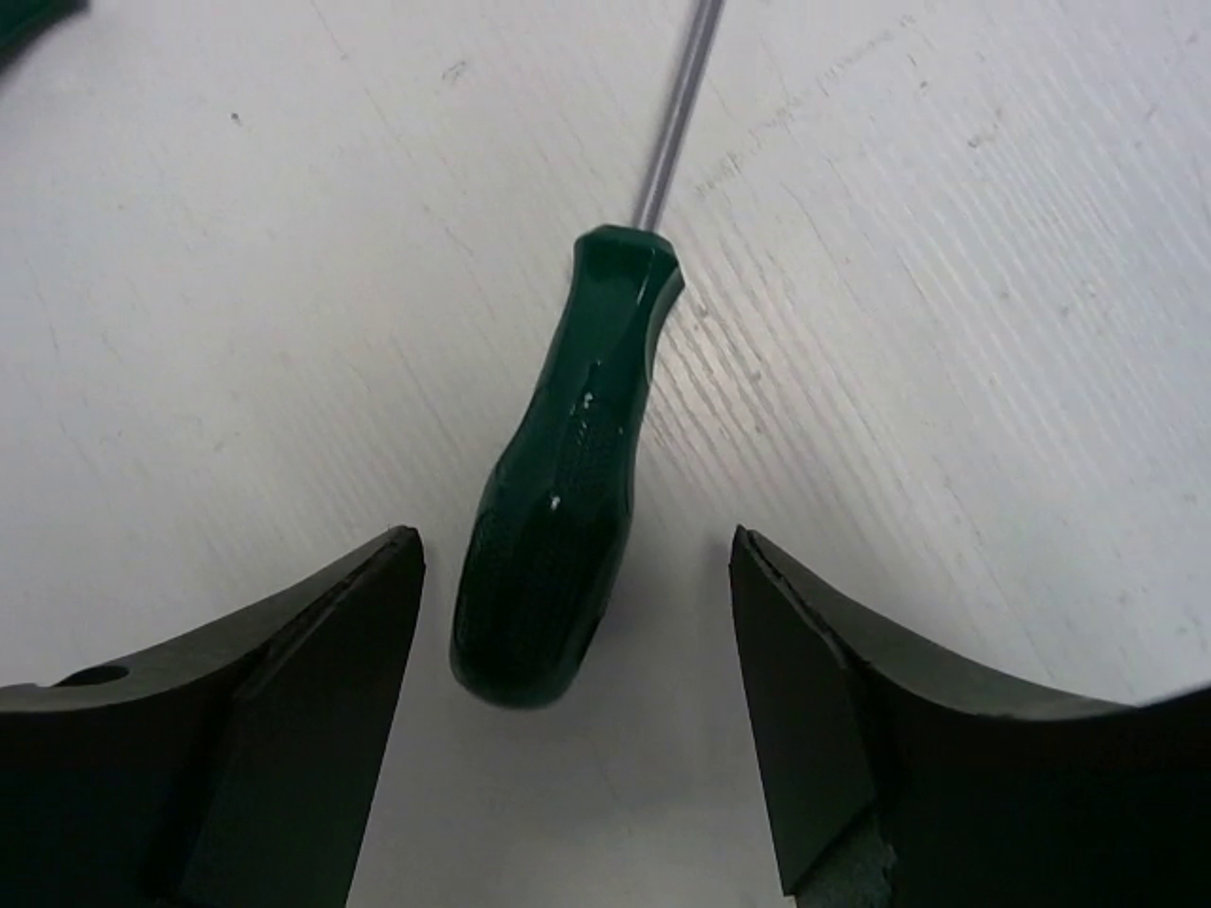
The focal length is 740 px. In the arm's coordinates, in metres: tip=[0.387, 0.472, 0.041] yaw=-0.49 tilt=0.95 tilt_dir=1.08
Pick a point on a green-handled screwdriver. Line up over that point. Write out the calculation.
Green-handled screwdriver: pixel (553, 521)
Spot straight below the gripper: (574, 547)
Error right in the picture ≈ -0.004 m
Error up in the picture ≈ 0.005 m
Picture right, in the arm's axes = (cos(yaw), sin(yaw)) = (cos(-0.49), sin(-0.49)) = (0.882, -0.471)
Picture up, in the arm's axes = (-sin(yaw), cos(yaw)) = (0.471, 0.882)
Move = error right × picture right + error up × picture up = -0.004 × (0.882, -0.471) + 0.005 × (0.471, 0.882) = (-0.001, 0.006) m
Target = tip + move = (0.387, 0.472) + (-0.001, 0.006) = (0.386, 0.478) m
Length of the move = √((-0.001)² + 0.006²) = 0.006 m
Lined up to begin with (within 0.02 m)? 0.006 < 0.02, so yes
